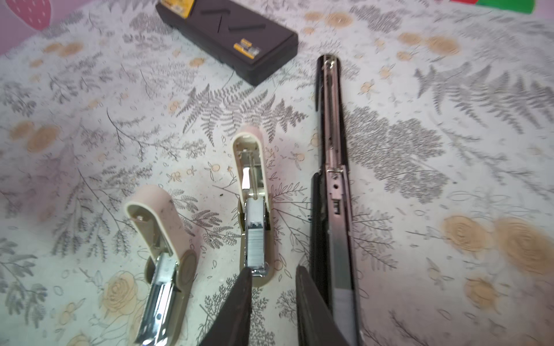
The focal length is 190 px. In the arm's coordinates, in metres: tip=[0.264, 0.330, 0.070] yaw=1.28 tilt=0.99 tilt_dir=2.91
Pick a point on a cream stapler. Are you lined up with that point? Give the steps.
Cream stapler: pixel (254, 201)
Where the gripper would land if it went straight down: (279, 281)
Offset right in the image ≈ -0.017 m
Offset up in the image ≈ 0.054 m
Image right, in the arm's axes = (cos(yaw), sin(yaw)) = (cos(1.28), sin(1.28)) = (0.287, 0.958)
Image up, in the arm's axes = (-sin(yaw), cos(yaw)) = (-0.958, 0.287)
Move = offset right * image right + offset up * image up = -0.017 * (0.287, 0.958) + 0.054 * (-0.958, 0.287) = (-0.057, -0.001) m
Target = tip + move = (0.264, 0.330) + (-0.057, -0.001) = (0.207, 0.329) m
Distance to move = sqrt((-0.057)^2 + (-0.001)^2) = 0.057 m
Lined up (within 0.02 m)? 0.057 >= 0.02, so no
